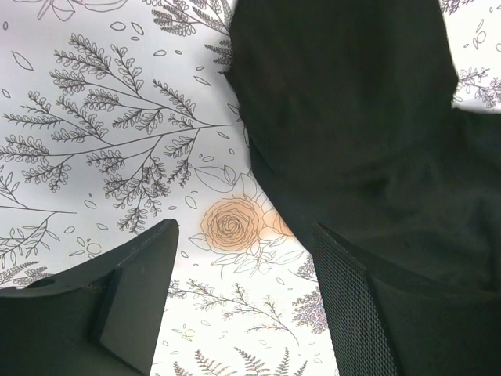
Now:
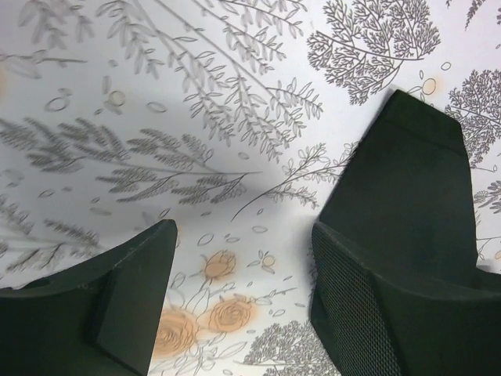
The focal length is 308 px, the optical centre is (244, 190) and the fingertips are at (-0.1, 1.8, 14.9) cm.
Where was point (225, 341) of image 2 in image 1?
[285, 245]
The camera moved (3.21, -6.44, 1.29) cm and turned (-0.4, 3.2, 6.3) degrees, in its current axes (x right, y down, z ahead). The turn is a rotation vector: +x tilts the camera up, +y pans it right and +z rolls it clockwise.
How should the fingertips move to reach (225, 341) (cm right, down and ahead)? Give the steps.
In image 1: (285, 245)
Lens distortion: small
With the camera's turn undone = (285, 245) rotated by (0.4, -3.2, -6.3) degrees = (273, 239)
Shift in y = 239 - 341 = -102 px
Pixels from centre = 239 - 190 = 49 px
Depth = (focal length * move down - pixels from centre * move ahead) / shift = (308 * (-6.44) - 49 * 1.29) / (-102) = (-1983.52 - 63.21) / (-102) = -2046.73 / (-102) = 20.1 cm
Right of the camera = (x - centre x) * depth / focal length = (225 - 244) * 20.1 / 308 = -1.2 cm
Down from the camera = (y - centre y) * depth / focal length = (341 - 190) * 20.1 / 308 = 9.9 cm
From the fingertips = (right, down, depth) - fingertips = (-1.2, 9.9, 20.1) - (-0.1, 1.8, 14.9) = (-1.1, 8.1, 5.2) cm
Between the fingers? no
